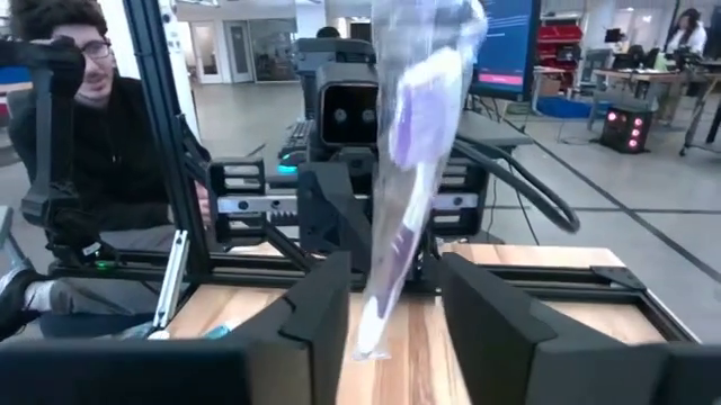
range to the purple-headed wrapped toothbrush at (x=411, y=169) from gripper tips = 1.2 in
